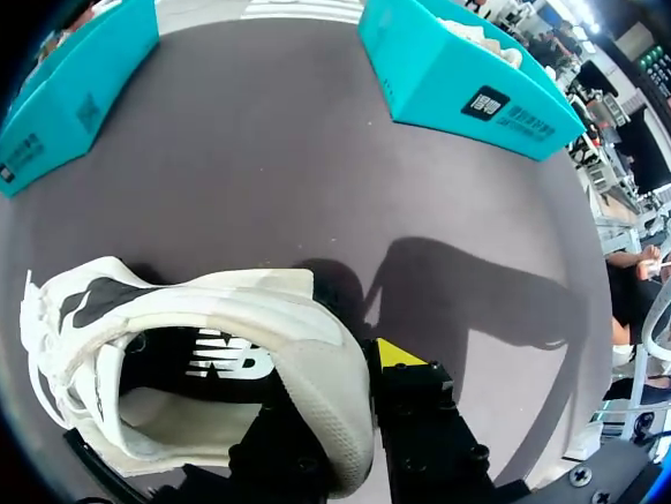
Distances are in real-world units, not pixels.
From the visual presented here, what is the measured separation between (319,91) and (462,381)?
0.364m

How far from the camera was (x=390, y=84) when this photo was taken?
0.823ft

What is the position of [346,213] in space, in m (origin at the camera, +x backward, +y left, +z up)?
(-0.215, -0.010, 0.034)

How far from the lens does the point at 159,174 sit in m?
0.187

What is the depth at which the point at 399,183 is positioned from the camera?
0.236 m

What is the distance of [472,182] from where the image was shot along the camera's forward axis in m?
0.264

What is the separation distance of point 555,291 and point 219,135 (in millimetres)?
495

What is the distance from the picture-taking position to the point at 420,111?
0.788ft

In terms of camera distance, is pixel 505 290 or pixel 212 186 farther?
pixel 505 290

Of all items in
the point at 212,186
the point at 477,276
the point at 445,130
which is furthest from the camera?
the point at 445,130

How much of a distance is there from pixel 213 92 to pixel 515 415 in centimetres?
55.5

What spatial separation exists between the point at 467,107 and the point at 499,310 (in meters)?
0.249

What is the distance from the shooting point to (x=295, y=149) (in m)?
0.223

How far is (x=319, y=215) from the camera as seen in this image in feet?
0.687

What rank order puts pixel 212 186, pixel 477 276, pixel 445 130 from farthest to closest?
pixel 445 130, pixel 477 276, pixel 212 186

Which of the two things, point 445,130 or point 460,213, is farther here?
point 445,130

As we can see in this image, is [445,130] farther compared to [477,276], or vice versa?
[445,130]

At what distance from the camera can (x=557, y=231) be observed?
0.970 feet

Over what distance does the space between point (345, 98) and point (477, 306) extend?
286mm

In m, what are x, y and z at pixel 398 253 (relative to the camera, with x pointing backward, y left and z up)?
(-0.215, -0.057, -0.001)

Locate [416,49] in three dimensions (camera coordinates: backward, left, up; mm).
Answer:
(-180, -79, 217)

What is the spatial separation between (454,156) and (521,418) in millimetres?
368

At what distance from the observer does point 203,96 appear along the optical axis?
21.9 cm
